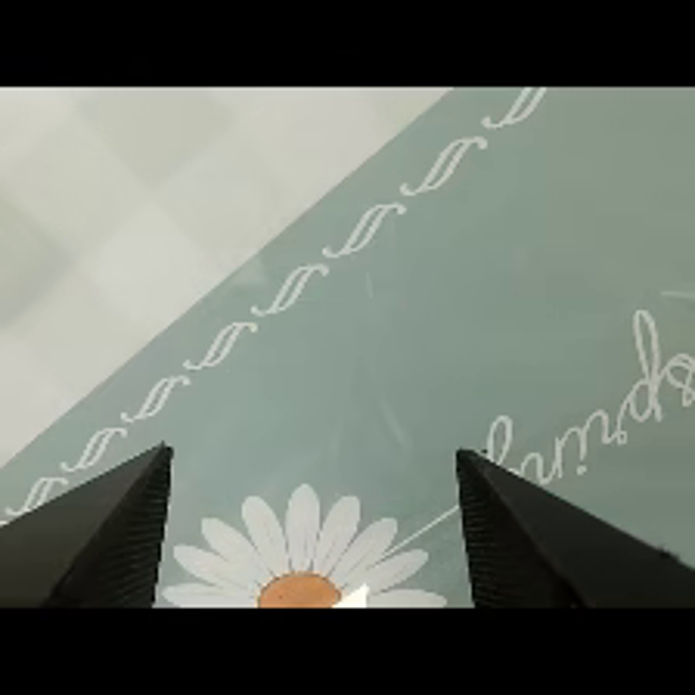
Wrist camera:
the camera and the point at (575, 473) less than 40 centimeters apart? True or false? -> True.
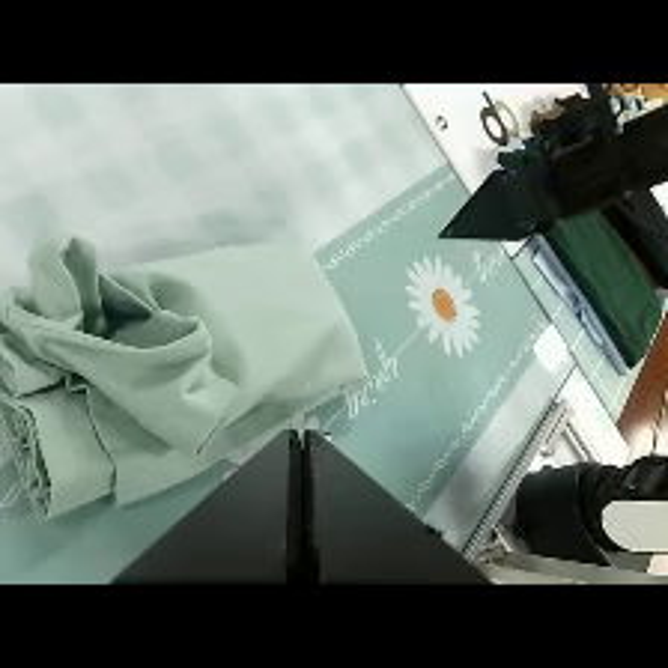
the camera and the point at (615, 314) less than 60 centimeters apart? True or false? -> False.
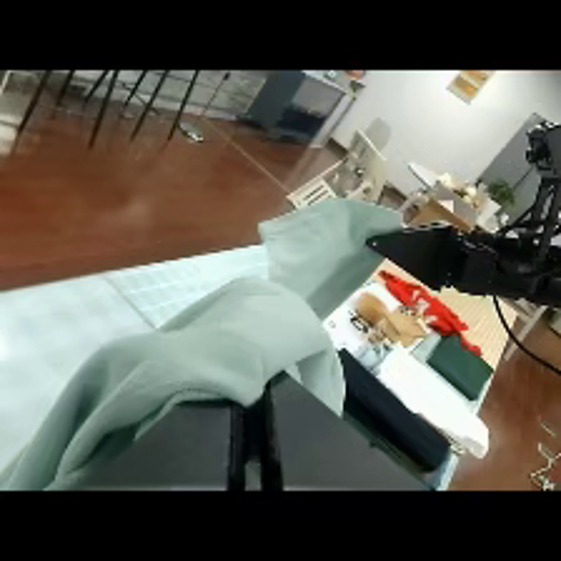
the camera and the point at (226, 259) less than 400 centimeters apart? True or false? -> True.
